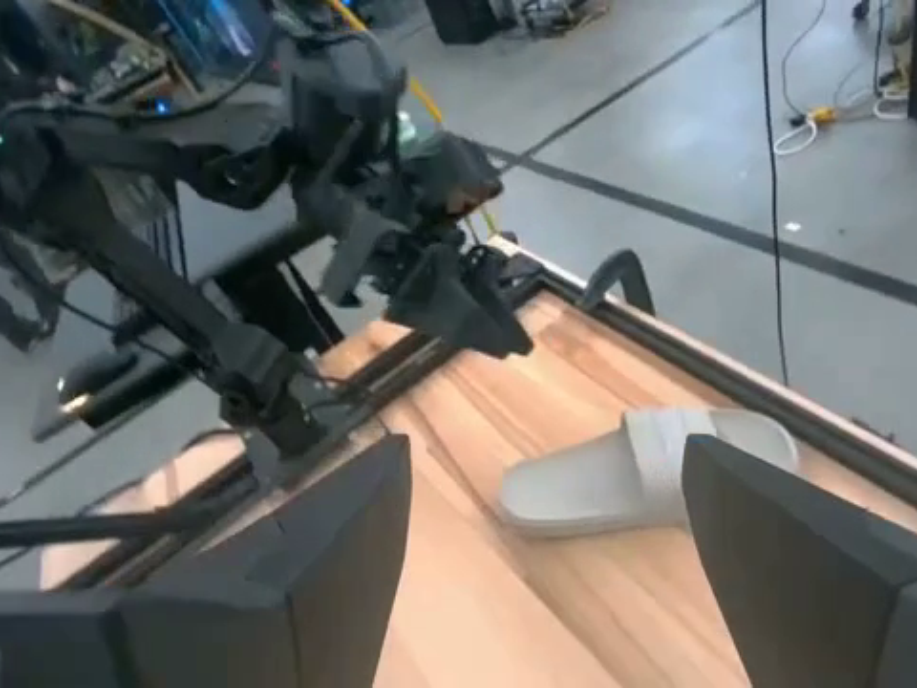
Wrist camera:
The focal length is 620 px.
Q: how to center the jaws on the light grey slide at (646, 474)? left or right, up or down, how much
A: Right by 11.0 cm / down by 22.1 cm
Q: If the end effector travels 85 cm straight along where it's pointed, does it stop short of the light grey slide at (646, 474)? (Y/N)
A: N
